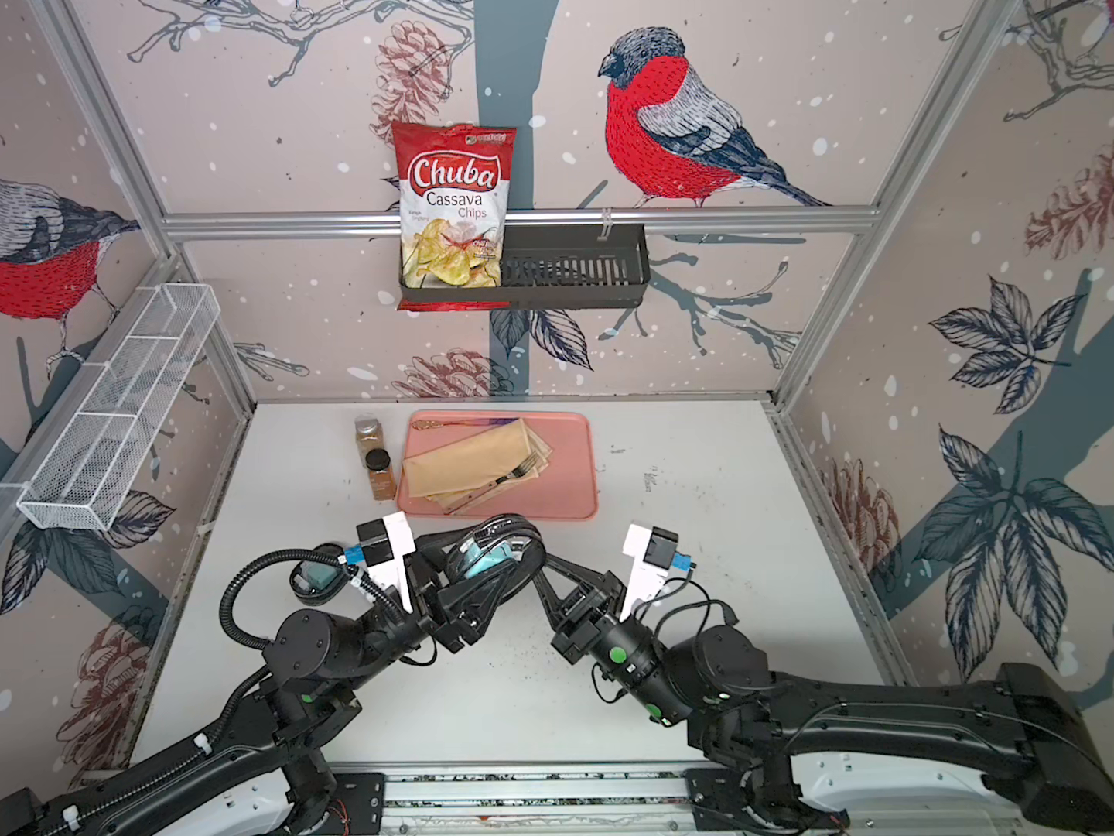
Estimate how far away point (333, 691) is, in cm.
51.4
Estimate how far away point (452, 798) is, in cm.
76.5
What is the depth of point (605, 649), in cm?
52.9
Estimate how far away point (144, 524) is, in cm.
92.5
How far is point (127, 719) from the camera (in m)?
0.86
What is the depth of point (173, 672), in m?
0.88
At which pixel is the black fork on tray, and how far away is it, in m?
(524, 466), 1.096 m
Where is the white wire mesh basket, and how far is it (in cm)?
(130, 394), 81.4 cm
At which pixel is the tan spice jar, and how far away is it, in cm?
(370, 436), 105.6 cm
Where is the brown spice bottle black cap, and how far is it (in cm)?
(381, 475), 101.0 cm
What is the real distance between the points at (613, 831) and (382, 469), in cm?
64.0
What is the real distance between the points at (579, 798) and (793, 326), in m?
0.95
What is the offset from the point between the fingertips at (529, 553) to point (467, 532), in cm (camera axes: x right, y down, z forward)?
-6.3, -2.0, 0.8
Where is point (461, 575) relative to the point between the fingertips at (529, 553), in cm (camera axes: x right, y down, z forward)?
-6.8, 1.2, -4.3
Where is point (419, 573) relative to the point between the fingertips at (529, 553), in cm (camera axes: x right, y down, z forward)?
-10.9, 1.6, -2.2
